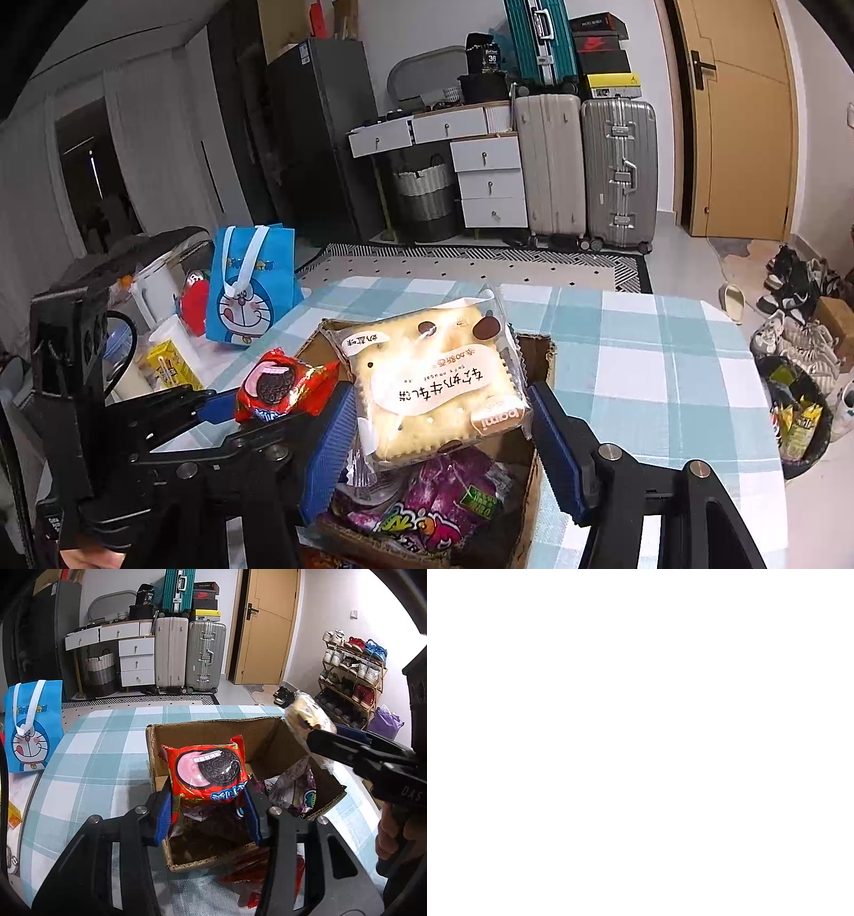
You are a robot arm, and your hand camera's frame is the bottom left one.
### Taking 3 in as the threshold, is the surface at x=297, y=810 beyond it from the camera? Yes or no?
Yes.

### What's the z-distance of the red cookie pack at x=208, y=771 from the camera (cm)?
10.1 cm.

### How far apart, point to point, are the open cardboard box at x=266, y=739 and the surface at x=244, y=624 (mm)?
2299 mm.

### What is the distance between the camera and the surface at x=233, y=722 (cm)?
28.1 cm.

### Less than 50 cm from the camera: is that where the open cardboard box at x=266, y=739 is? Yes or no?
Yes.

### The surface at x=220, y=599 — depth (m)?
1.680 m.

